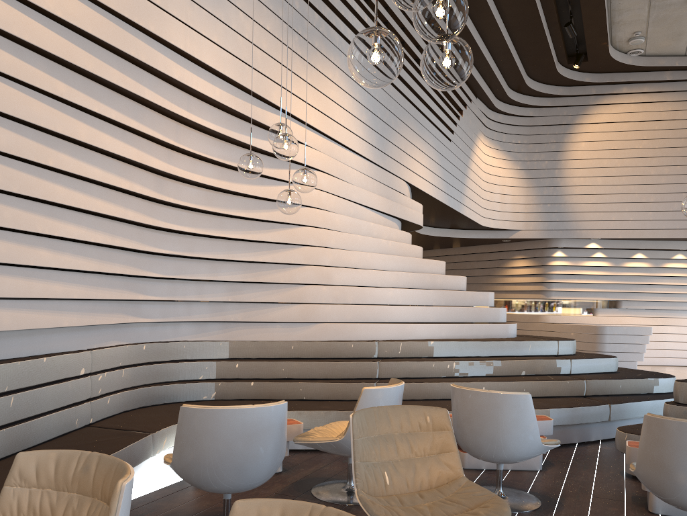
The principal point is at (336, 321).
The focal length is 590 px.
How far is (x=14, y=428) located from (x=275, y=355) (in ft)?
8.28

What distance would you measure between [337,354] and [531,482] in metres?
2.14

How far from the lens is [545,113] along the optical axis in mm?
12274

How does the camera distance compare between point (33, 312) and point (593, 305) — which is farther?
point (593, 305)

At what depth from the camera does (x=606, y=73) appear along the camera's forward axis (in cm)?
1176

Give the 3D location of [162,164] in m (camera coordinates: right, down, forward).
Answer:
(-1.21, -1.10, 4.11)

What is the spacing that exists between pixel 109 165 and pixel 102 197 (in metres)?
0.20

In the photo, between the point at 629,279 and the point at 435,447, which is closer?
the point at 435,447

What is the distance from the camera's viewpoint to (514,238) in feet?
41.4

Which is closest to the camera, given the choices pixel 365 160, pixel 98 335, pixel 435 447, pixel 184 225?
pixel 435 447

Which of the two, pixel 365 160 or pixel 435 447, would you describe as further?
pixel 365 160

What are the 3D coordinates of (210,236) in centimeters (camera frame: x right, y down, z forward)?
(-106, -72, 497)

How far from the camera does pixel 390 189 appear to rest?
23.9 feet

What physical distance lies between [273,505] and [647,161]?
1274 cm

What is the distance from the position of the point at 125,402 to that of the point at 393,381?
6.99 ft

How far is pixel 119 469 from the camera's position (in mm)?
1838

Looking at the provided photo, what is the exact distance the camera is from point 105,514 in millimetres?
1814

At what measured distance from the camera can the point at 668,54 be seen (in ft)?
37.1

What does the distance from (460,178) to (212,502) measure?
8027mm

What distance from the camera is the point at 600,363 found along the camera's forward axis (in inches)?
256

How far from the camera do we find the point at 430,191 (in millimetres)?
8722

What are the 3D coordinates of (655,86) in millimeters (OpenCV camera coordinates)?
(6330, -4669, 11732)

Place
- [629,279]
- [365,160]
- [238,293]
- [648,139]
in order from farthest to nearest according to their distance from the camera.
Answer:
[629,279] → [648,139] → [365,160] → [238,293]
